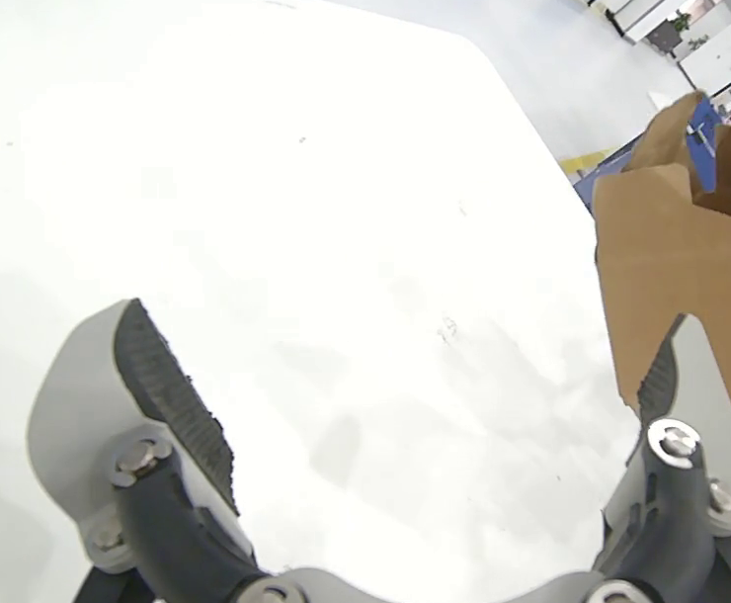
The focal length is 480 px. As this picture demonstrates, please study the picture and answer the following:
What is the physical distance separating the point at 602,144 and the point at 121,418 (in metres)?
3.865

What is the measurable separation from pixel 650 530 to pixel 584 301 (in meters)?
0.470

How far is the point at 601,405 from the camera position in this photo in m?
0.419

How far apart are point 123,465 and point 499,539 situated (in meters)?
0.262

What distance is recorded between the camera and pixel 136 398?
0.085 metres

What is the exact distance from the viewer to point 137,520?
7.3cm

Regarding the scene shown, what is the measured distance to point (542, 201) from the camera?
539 millimetres

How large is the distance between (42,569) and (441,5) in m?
2.910

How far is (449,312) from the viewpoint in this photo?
34.8 centimetres

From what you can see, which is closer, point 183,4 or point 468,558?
point 468,558

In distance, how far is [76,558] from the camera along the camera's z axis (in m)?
0.171

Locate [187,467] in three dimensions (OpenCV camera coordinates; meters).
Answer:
(-0.030, 0.028, 0.084)

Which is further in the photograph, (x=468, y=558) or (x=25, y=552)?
(x=468, y=558)

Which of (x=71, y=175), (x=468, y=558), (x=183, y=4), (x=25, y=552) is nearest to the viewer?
(x=25, y=552)

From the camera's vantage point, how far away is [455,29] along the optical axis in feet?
8.142

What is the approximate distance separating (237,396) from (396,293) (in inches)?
5.25

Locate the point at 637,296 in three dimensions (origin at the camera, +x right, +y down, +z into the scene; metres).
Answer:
(0.121, -0.002, 0.196)

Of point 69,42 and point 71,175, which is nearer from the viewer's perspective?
point 71,175

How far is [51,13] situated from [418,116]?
28.7cm

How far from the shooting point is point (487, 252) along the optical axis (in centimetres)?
41.6

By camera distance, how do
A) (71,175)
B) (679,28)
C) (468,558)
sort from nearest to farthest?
1. (71,175)
2. (468,558)
3. (679,28)

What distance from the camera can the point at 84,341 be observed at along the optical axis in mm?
91

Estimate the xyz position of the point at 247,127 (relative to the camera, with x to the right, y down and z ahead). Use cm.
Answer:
(-7.4, -11.0, 31.0)
